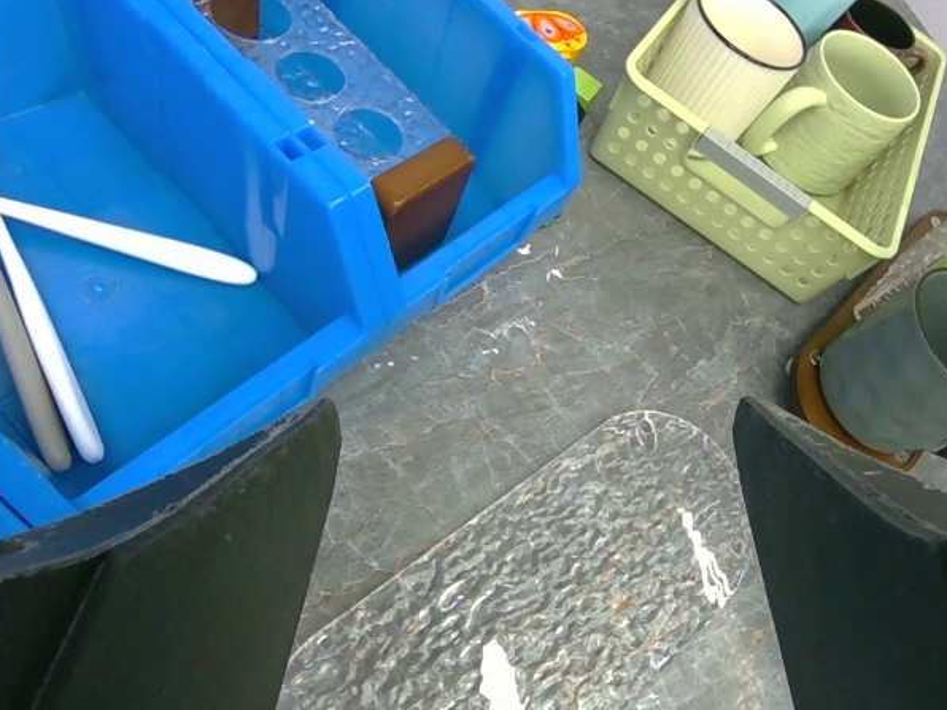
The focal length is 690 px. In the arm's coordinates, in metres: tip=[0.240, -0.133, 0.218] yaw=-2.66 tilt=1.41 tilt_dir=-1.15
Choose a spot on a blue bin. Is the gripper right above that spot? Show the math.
Blue bin: at (50, 38)
Spot straight below the gripper: (392, 580)
Gap right in the picture ≈ -0.201 m
Gap up in the picture ≈ 0.239 m
Picture right, in the arm's axes = (cos(yaw), sin(yaw)) = (cos(-2.66), sin(-2.66)) = (-0.886, -0.463)
Picture up, in the arm's axes = (-sin(yaw), cos(yaw)) = (0.463, -0.886)
Move = gap right · picture right + gap up · picture up = -0.201 · (-0.886, -0.463) + 0.239 · (0.463, -0.886) = (0.289, -0.119) m
New position = tip + move = (0.240, -0.133) + (0.289, -0.119) = (0.529, -0.252) m
Distance to move = √(0.289² + (-0.119)²) = 0.313 m
Lined up (within 0.02 m)? 0.313 ≥ 0.02, so no
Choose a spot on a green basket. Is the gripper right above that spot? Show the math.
Green basket: at (807, 240)
Spot straight below the gripper: (392, 580)
Gap right in the picture ≈ 0.239 m
Gap up in the picture ≈ 0.213 m
Picture right, in the arm's axes = (cos(yaw), sin(yaw)) = (cos(-2.66), sin(-2.66)) = (-0.886, -0.463)
Picture up, in the arm's axes = (-sin(yaw), cos(yaw)) = (0.463, -0.886)
Move = gap right · picture right + gap up · picture up = 0.239 · (-0.886, -0.463) + 0.213 · (0.463, -0.886) = (-0.113, -0.299) m
New position = tip + move = (0.240, -0.133) + (-0.113, -0.299) = (0.127, -0.432) m
Distance to move = √((-0.113)² + (-0.299)²) = 0.320 m
Lined up (within 0.02 m)? 0.320 ≥ 0.02, so no
